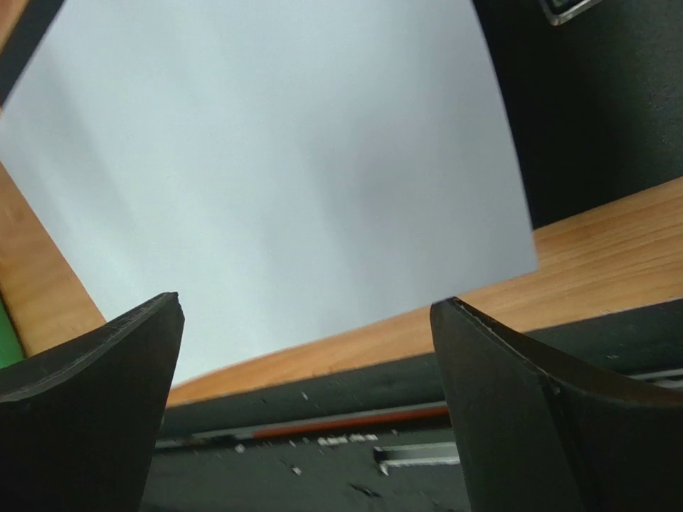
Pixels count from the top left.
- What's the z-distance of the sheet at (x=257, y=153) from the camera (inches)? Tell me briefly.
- Approximately 8.3 inches.
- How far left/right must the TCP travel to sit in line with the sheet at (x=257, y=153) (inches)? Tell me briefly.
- About 0.9 inches to the left.
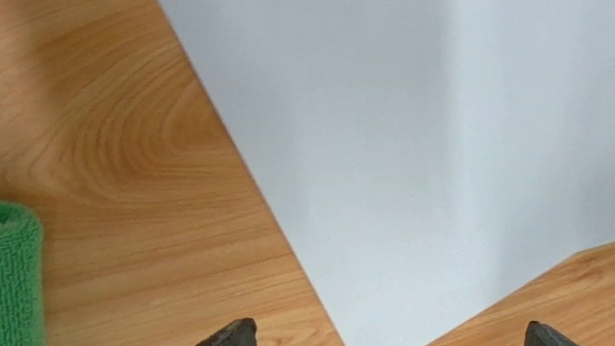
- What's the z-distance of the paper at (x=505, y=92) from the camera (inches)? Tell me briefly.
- Approximately 9.2 inches.
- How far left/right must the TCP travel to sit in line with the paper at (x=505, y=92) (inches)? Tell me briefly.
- About 1.7 inches to the right.
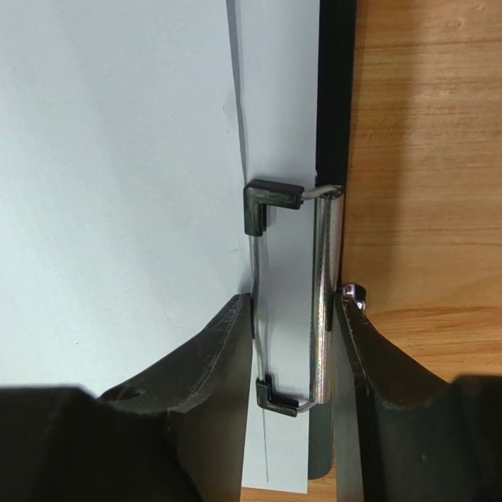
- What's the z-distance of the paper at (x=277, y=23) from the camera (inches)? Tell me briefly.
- Approximately 4.1 inches.
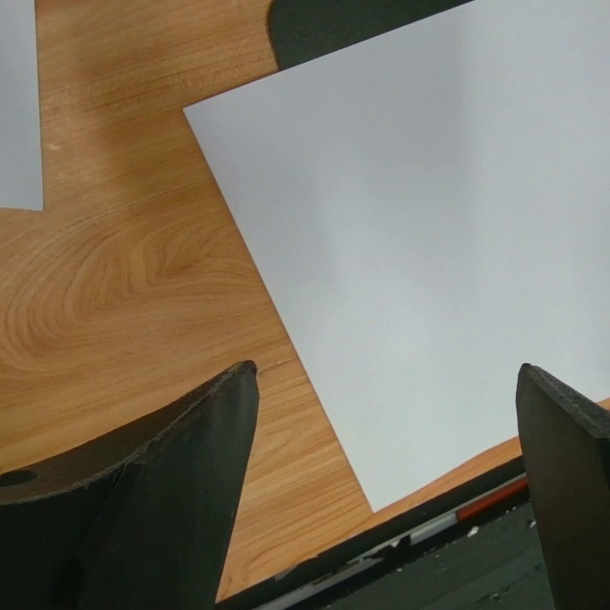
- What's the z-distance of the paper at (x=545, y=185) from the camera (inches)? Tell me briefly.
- Approximately 9.6 inches.
